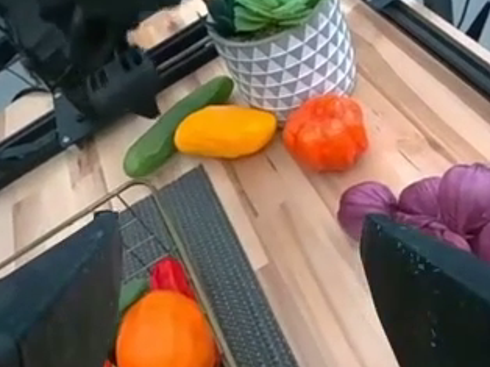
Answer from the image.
Query: Could you tell me the width of the orange-red fruit?
Result: approx. 7.5 centimetres
Query: distance camera the white pot
Result: approx. 47.3 centimetres
Query: Depth to the orange-red fruit, please.
Result: approx. 45.8 centimetres
Query: Report the point-to-point distance between the white pot at [291, 64] and the orange-red fruit at [326, 130].
Result: approx. 7.0 centimetres
